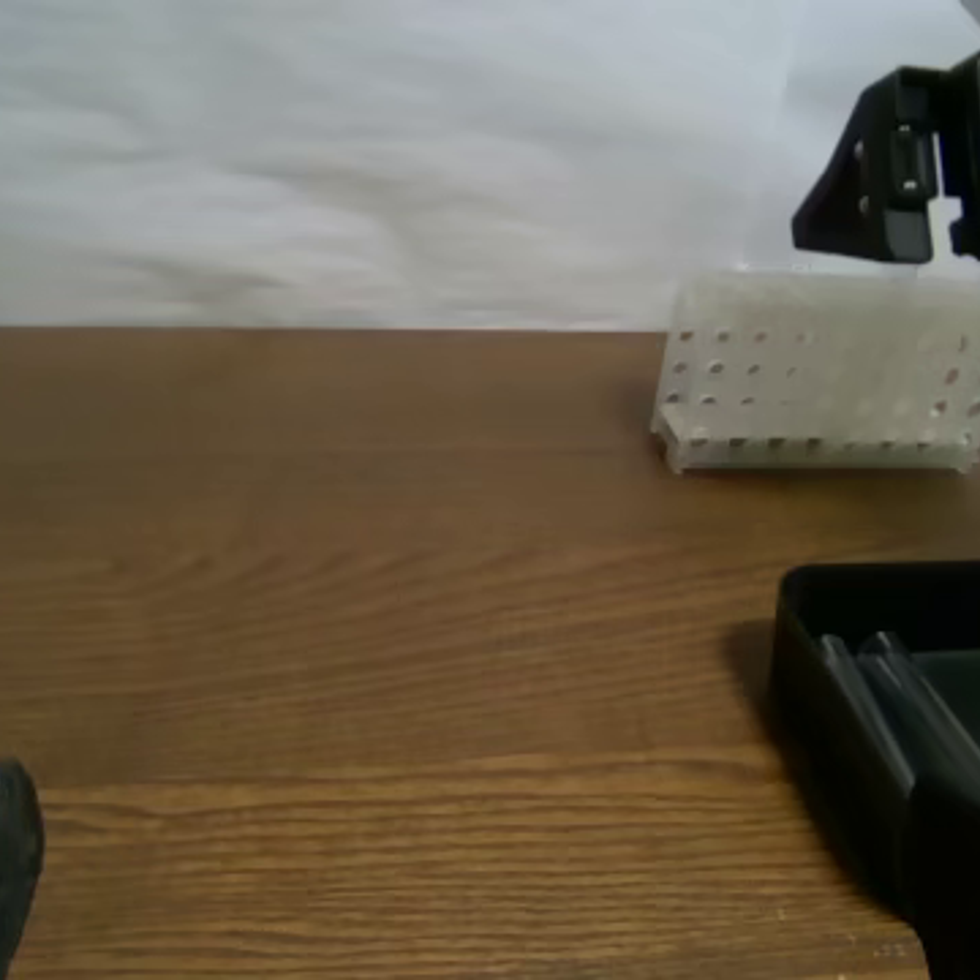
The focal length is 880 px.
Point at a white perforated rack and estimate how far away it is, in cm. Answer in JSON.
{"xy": [828, 368], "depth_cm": 45.8}
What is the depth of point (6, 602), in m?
0.359
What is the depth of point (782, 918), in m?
0.263
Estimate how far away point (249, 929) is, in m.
0.250
